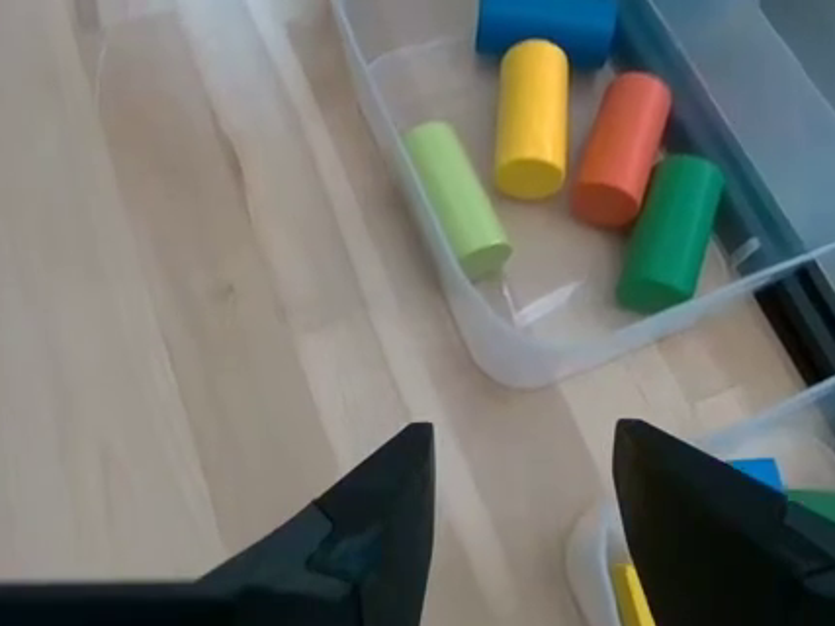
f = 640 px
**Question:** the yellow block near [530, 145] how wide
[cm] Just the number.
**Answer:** 2.8

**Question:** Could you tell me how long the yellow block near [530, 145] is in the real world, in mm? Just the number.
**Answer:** 70

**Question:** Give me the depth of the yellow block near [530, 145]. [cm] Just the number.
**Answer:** 26.1

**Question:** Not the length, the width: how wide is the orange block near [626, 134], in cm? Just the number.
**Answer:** 2.9

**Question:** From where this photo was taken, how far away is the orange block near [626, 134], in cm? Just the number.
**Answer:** 26.6

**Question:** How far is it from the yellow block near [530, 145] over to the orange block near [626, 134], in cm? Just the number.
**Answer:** 4.2

